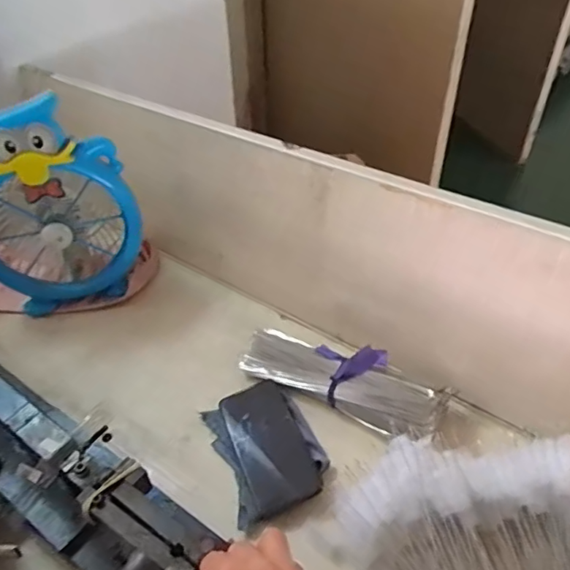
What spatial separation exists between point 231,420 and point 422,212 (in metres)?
0.34

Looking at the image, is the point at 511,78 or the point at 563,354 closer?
the point at 563,354

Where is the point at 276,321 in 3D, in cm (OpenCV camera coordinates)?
(-1.3, 5.5, 82.1)

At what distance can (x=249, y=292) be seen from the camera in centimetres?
82.6

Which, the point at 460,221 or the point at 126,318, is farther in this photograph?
the point at 126,318

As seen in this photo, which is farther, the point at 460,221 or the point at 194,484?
the point at 194,484

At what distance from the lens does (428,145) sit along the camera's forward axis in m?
1.79

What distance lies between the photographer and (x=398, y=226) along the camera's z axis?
593 millimetres

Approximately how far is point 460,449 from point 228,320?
1.263 feet

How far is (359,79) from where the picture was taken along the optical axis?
70.58 inches

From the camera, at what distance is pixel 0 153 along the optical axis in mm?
675

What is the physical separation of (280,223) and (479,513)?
1.384 feet

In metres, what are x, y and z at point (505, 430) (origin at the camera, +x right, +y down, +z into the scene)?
(0.257, 0.170, 0.627)

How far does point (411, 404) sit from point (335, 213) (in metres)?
0.24

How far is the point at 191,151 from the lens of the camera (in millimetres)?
796

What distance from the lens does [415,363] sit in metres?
0.67

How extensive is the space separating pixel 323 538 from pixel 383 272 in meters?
0.30

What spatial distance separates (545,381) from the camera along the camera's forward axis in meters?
0.58

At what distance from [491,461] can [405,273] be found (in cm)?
22.0

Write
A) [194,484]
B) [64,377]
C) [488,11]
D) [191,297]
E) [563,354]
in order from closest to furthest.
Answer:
[563,354]
[194,484]
[64,377]
[191,297]
[488,11]

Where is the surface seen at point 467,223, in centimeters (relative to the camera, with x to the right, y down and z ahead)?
(18.7, -6.2, 55.1)

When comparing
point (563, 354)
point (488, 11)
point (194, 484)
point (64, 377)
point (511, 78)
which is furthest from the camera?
point (511, 78)

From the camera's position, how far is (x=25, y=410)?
1.630ft
